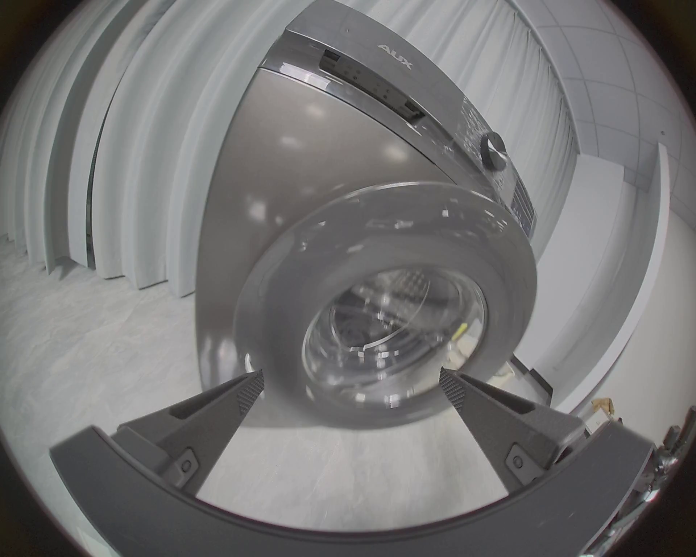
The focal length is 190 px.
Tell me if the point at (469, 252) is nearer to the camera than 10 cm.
no
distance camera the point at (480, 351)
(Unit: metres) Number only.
0.291
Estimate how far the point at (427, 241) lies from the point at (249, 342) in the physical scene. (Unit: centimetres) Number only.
23.8
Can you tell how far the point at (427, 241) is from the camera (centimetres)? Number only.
19.0
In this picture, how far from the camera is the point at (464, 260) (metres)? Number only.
0.205
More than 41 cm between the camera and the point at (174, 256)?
yes
